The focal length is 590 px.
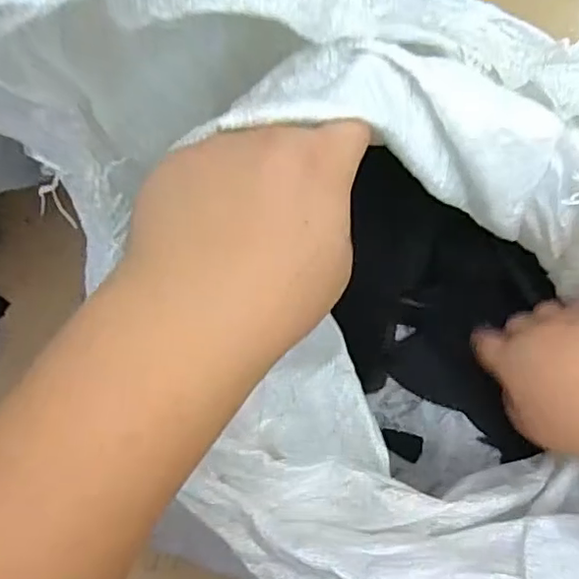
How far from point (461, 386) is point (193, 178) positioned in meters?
0.327

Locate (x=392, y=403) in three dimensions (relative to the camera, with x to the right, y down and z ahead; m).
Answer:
(0.088, 0.098, 0.485)

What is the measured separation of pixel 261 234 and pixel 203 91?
14.6 centimetres

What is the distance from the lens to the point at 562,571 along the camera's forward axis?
0.292 meters

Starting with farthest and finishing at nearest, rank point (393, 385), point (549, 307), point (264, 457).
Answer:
point (393, 385) > point (549, 307) > point (264, 457)

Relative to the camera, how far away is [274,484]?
31.8cm

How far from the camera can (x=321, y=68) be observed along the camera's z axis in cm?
26.7

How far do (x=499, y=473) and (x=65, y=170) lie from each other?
308mm

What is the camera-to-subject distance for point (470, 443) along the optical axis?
1.527ft

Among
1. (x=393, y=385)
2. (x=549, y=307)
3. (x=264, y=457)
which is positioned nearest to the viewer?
(x=264, y=457)

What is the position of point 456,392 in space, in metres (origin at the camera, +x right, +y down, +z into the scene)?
(0.140, 0.087, 0.469)

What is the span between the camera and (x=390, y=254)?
0.425m

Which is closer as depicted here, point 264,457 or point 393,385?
point 264,457

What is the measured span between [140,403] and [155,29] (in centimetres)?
18.2

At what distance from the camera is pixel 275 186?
8.27 inches

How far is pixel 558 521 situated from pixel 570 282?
14.8 cm

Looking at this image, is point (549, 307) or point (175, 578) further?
point (175, 578)

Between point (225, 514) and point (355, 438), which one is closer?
point (225, 514)

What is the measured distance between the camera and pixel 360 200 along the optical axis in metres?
0.402

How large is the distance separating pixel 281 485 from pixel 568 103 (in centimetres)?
24.4

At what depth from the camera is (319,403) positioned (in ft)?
1.224

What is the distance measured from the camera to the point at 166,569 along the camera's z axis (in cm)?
51.8

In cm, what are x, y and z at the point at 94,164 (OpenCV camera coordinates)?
(-8.1, -5.1, 28.2)
